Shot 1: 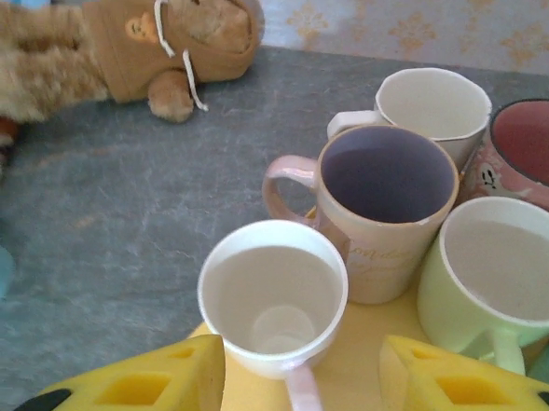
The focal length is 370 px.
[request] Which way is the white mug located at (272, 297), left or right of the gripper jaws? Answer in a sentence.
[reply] To reach the white mug located at (272, 297), the hand has to go left.
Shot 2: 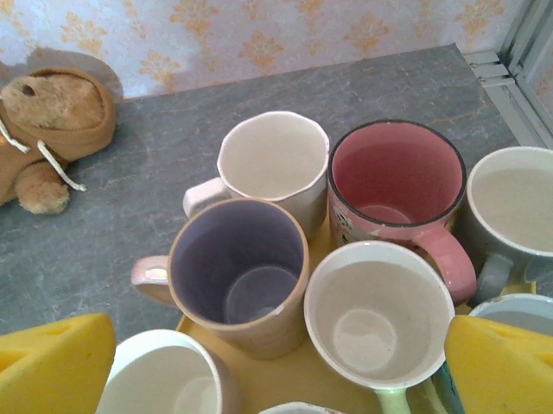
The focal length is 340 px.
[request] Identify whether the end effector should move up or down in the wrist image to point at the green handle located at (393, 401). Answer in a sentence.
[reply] In the camera picture, the vertical way to aim at the green handle located at (393, 401) is down.
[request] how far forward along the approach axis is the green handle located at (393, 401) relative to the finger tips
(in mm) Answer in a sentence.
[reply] Depth-wise, along the approach, the green handle located at (393, 401) lies in front of the fingers by 43 millimetres.
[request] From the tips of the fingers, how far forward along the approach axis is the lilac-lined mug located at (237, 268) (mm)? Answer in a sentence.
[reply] Depth-wise, along the approach, the lilac-lined mug located at (237, 268) lies in front of the fingers by 172 millimetres.
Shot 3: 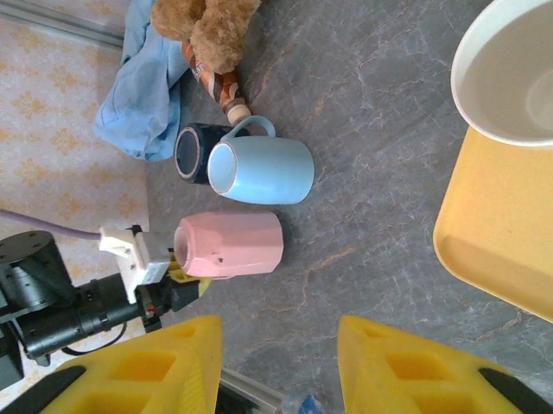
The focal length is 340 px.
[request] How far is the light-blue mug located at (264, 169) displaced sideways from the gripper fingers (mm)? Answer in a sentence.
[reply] To line the gripper up with the light-blue mug located at (264, 169), it needs to move 18 millimetres to the left.
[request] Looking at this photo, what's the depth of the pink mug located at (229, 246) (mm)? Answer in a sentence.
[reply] The pink mug located at (229, 246) sits 373 millimetres from the camera.
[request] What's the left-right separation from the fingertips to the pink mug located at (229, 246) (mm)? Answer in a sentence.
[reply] Measured sideways from the fingers, the position of the pink mug located at (229, 246) is 56 millimetres to the left.
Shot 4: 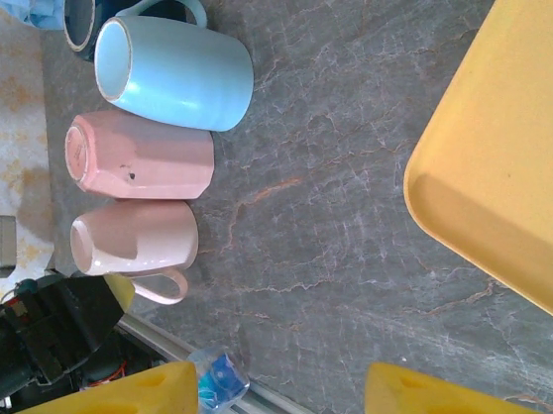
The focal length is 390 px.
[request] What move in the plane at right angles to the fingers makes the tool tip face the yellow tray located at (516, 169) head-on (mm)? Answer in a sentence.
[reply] In the wrist camera view, aligning the jaws with the yellow tray located at (516, 169) takes a move of 124 millimetres to the right and 15 millimetres up.
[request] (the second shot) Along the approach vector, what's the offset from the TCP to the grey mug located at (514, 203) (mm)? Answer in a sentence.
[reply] The forward distance from the fingertips along the approach axis to the grey mug located at (514, 203) is 159 millimetres.
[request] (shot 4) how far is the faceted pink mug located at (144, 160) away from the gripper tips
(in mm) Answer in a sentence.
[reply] The distance from the fingertips to the faceted pink mug located at (144, 160) is 275 millimetres.
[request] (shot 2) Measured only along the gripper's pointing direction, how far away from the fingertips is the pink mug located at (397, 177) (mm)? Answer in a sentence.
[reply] In the gripper's forward direction, the gap from the tips to the pink mug located at (397, 177) measures 191 millimetres.
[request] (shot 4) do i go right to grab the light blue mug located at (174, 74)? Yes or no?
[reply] No.
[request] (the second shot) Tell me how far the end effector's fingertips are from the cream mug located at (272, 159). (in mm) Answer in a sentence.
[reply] Distance from the claw tips to the cream mug located at (272, 159) is estimated at 196 millimetres.
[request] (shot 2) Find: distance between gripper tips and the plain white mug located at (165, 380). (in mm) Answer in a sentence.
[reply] Measured from the fingertips, the plain white mug located at (165, 380) is 188 millimetres away.
